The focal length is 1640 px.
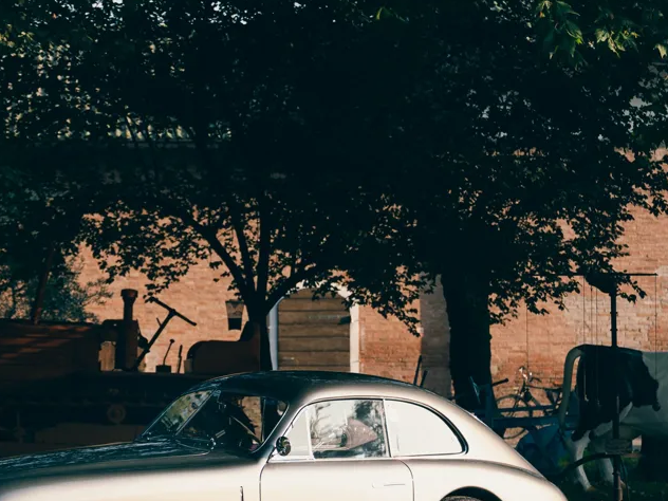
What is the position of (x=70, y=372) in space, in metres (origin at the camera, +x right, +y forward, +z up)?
(-2.82, 17.39, -1.31)

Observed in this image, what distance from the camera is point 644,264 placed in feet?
93.7

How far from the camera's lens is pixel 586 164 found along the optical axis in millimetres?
16868

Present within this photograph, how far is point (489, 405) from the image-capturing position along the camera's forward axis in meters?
18.3

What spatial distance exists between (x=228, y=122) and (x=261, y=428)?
782cm

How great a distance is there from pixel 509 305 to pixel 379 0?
233 inches

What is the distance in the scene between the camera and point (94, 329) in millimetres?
17805

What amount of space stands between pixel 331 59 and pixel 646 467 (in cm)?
554

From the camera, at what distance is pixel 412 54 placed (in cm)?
1573

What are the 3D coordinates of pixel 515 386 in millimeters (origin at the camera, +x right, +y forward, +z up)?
(3048, 27849, -2292)

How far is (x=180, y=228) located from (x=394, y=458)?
9.14 m

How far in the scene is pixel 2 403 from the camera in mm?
17275

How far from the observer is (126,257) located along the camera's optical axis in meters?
17.9

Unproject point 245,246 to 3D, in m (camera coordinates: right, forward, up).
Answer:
(-0.92, 17.11, 0.04)

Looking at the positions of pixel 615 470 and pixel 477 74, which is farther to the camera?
pixel 477 74

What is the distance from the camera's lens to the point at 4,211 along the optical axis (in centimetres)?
1707

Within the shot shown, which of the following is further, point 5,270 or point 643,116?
point 5,270

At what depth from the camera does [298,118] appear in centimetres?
1629

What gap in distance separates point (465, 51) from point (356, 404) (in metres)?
7.95

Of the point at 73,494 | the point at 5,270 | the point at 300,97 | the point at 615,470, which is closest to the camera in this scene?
the point at 73,494

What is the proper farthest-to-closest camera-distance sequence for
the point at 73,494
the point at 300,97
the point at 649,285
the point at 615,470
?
1. the point at 649,285
2. the point at 300,97
3. the point at 615,470
4. the point at 73,494

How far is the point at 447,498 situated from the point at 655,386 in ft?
23.2

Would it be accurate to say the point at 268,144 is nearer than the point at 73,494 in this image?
No
